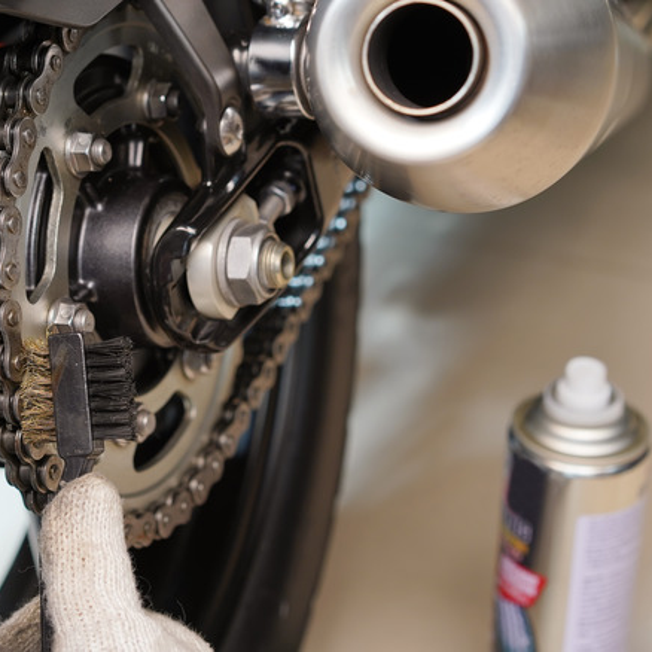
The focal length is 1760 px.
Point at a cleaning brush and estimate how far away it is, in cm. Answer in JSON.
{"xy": [78, 396], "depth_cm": 67.8}
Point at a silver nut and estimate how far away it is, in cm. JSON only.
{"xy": [256, 265], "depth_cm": 73.5}
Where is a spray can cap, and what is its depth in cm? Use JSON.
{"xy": [584, 395], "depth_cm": 84.4}
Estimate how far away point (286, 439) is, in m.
0.96
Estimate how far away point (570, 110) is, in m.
0.65
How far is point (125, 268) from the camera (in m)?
0.73
